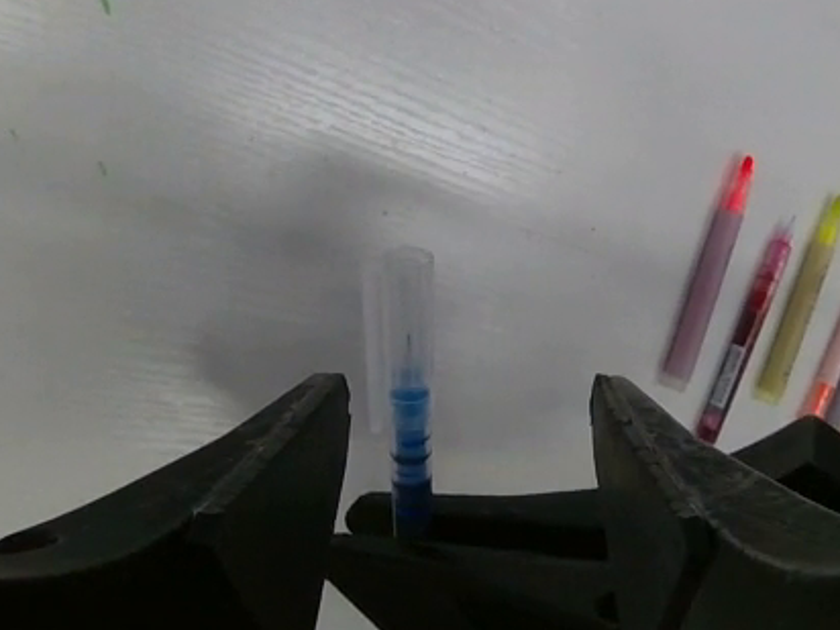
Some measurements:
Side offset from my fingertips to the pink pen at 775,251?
0.13 m to the right

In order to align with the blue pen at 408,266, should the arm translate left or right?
left

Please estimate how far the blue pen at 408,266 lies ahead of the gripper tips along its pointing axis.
roughly 0.10 m

